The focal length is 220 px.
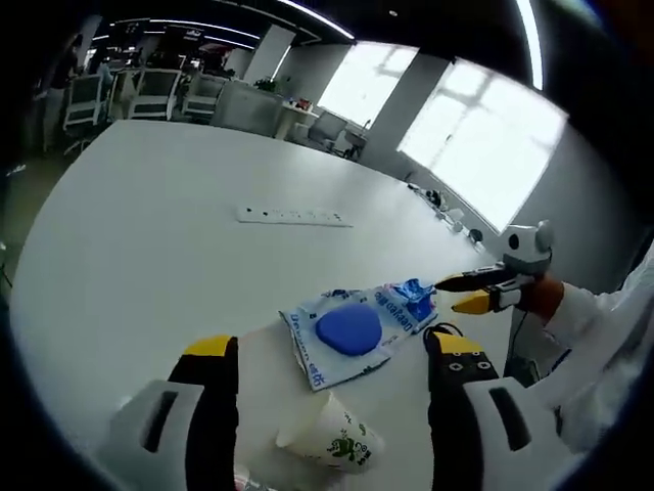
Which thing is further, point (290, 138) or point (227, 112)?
point (290, 138)

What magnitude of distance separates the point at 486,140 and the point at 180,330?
2.87 metres

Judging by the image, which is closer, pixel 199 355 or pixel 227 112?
pixel 199 355

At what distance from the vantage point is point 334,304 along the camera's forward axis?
12.10 inches

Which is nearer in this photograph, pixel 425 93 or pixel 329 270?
pixel 329 270

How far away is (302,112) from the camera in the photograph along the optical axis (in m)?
2.92

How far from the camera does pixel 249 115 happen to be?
1.22 metres

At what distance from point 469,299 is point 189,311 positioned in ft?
1.08

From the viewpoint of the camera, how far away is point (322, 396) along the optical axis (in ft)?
0.65

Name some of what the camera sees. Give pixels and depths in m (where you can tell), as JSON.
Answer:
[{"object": "blue tissue pack", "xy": [414, 297], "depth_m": 0.396}, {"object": "white power strip", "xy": [294, 216], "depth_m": 0.454}, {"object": "white table", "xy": [133, 235]}, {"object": "paper cup", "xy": [327, 445]}]

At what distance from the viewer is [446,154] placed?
224.8 cm

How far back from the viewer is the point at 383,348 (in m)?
0.28

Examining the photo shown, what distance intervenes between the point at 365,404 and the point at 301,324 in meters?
0.13

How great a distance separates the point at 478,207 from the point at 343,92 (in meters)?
3.15

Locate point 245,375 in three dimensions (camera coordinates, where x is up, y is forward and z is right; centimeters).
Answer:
(-13.7, 17.9, -9.1)

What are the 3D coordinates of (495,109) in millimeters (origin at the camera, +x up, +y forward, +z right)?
(1601, 1653, 1940)

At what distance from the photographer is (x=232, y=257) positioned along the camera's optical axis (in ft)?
0.95

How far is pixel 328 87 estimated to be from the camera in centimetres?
362.8
